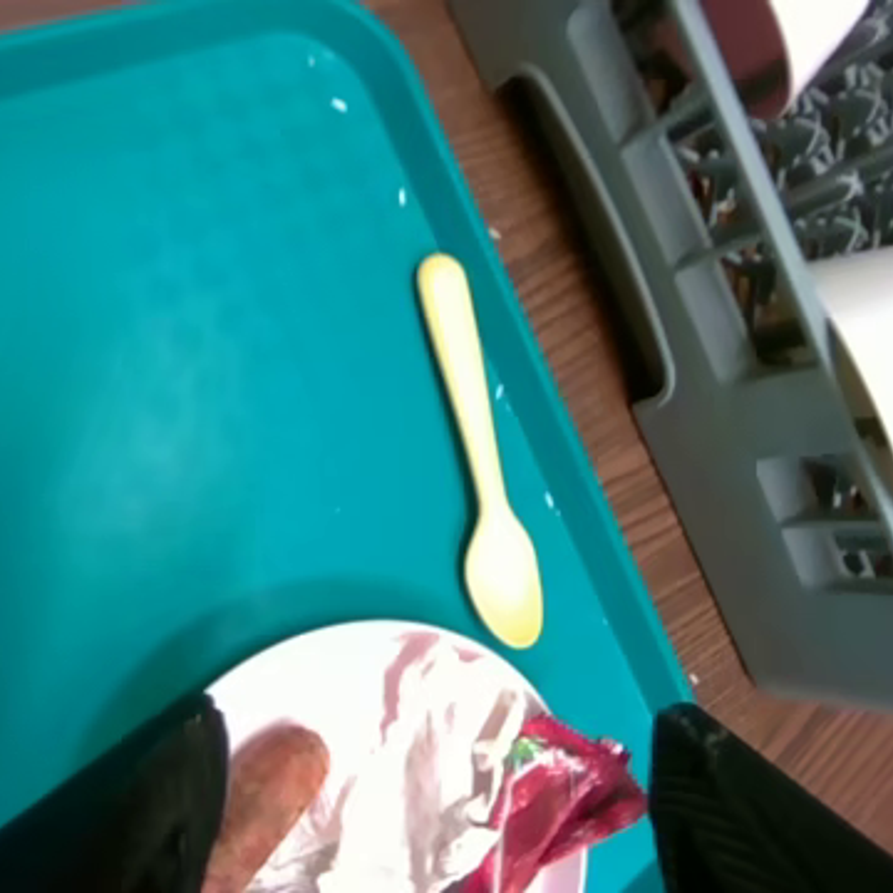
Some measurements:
Going by the photo, to move the teal tray located at (55, 457) to where the red wrapper located at (569, 802) is, would you go right or left?
Answer:
right
which way does the teal tray located at (55, 457) move in the image to get to the red wrapper located at (569, 802), up or down?
Answer:
down
